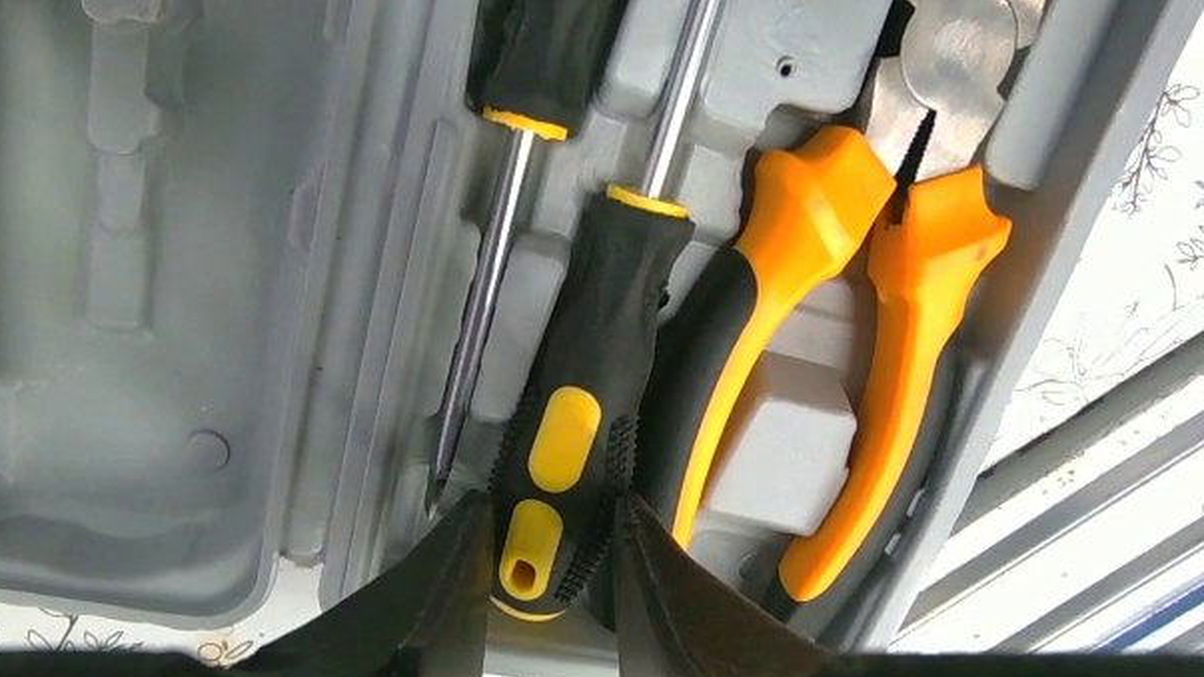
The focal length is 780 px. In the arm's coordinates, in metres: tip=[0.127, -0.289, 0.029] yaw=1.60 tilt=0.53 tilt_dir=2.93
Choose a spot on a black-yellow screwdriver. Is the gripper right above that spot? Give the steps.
Black-yellow screwdriver: at (562, 474)
Going straight down, the gripper lands at: (549, 506)
Error right in the picture ≈ 0.001 m
Error up in the picture ≈ 0.011 m
Picture right, in the arm's axes = (cos(yaw), sin(yaw)) = (cos(1.60), sin(1.60)) = (-0.029, 1.000)
Picture up, in the arm's axes = (-sin(yaw), cos(yaw)) = (-1.000, -0.029)
Move = error right × picture right + error up × picture up = 0.001 × (-0.029, 1.000) + 0.011 × (-1.000, -0.029) = (-0.011, 0.001) m
New position = tip + move = (0.127, -0.289) + (-0.011, 0.001) = (0.116, -0.288) m
Length of the move = √((-0.011)² + 0.001²) = 0.011 m
Lined up (within 0.02 m)? 0.011 < 0.02, so yes
